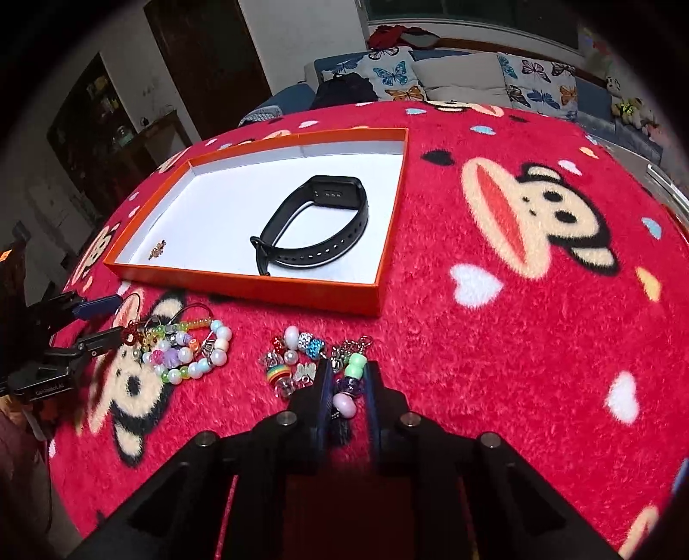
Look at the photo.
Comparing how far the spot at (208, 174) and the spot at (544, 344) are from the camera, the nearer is the spot at (544, 344).
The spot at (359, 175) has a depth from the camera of 21.9 cm.
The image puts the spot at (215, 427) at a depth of 11.8 cm.
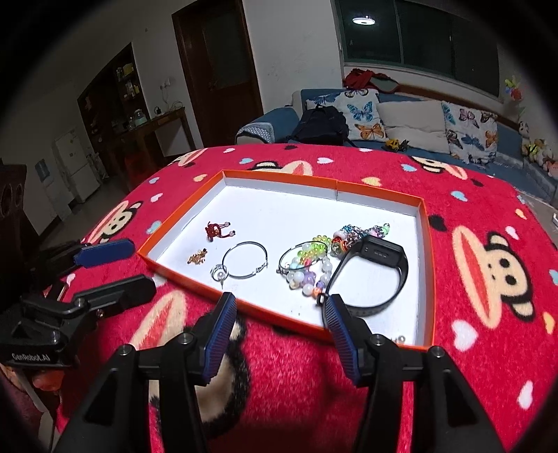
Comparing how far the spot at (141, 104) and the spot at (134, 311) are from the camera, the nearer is the spot at (134, 311).
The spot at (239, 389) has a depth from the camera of 12.9 cm.
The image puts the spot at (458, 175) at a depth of 29.8 cm.
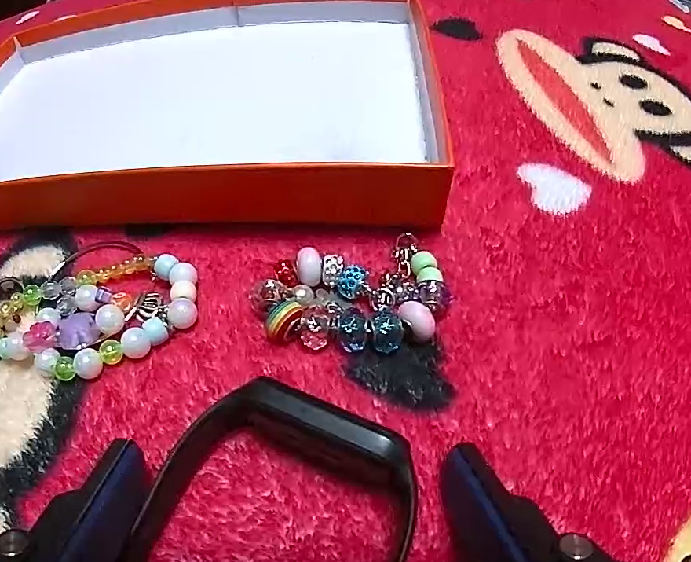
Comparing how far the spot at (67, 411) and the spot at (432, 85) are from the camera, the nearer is the spot at (67, 411).
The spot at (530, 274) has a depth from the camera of 16.1 cm.
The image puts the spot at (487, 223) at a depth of 17.6 cm.
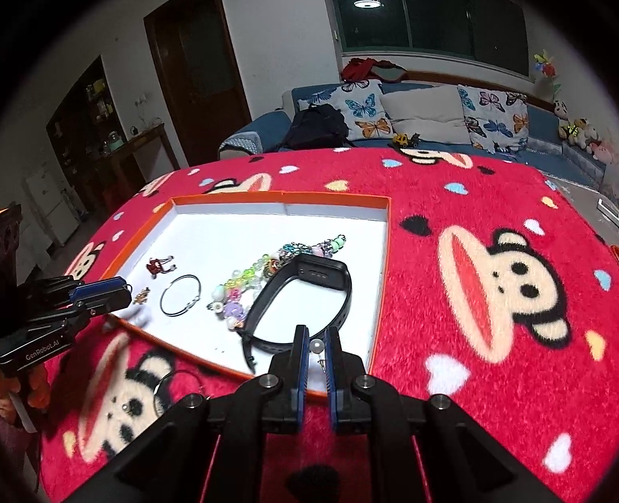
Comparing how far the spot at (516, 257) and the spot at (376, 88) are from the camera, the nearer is the spot at (516, 257).
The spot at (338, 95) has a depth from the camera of 141.0 cm.
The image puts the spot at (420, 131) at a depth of 130.9 cm.
